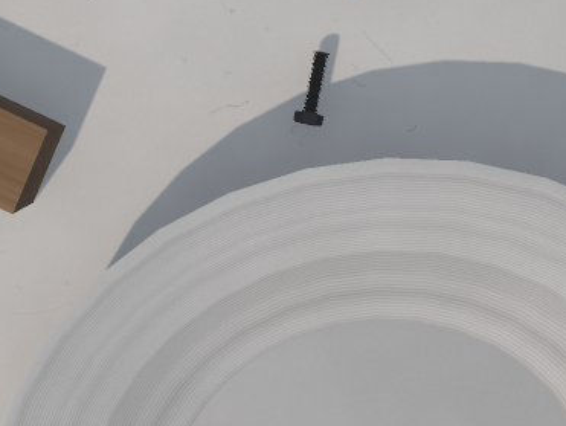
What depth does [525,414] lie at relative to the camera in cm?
19.3

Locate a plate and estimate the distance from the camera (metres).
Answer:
[371, 385], 0.191 metres

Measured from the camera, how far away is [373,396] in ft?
0.63

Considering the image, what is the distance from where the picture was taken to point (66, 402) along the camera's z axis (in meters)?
0.17

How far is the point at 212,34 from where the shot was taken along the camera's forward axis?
0.18 meters

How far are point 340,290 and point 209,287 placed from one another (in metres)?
0.03

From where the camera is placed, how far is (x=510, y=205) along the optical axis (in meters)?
0.17

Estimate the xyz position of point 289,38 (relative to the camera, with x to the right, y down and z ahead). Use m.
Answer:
(0.001, -0.043, 0.178)

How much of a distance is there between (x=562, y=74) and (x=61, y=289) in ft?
0.45

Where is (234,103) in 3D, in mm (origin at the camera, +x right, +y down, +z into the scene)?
(-12, -27, 180)

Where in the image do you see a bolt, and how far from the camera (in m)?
(313, 93), 0.176 m

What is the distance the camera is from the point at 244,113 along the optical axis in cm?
18.1

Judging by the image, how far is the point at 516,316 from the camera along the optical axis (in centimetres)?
18.4

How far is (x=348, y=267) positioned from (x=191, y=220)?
1.64 inches

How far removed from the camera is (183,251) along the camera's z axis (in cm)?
16.5
